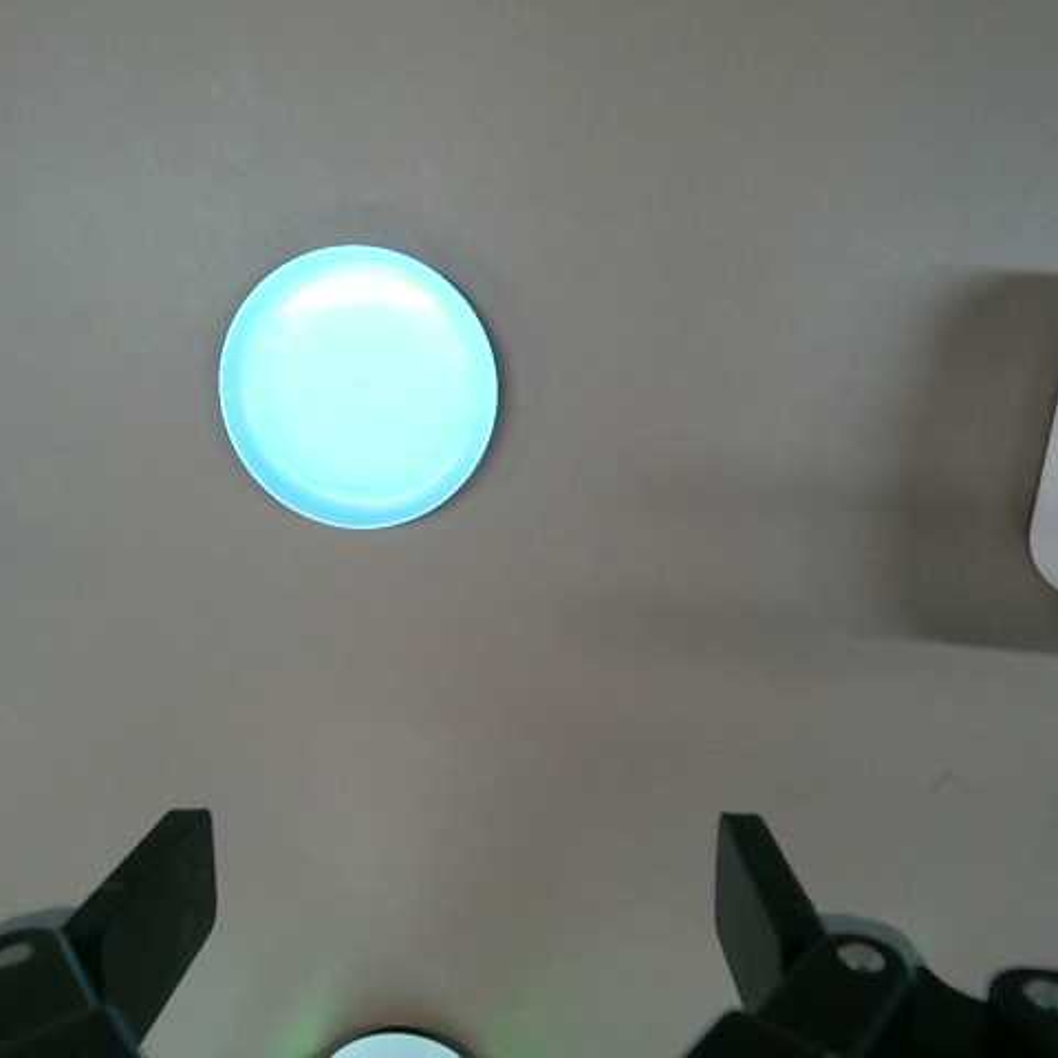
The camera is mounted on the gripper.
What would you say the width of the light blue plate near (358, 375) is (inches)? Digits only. 7.4
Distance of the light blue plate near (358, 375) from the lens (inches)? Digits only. 22.7
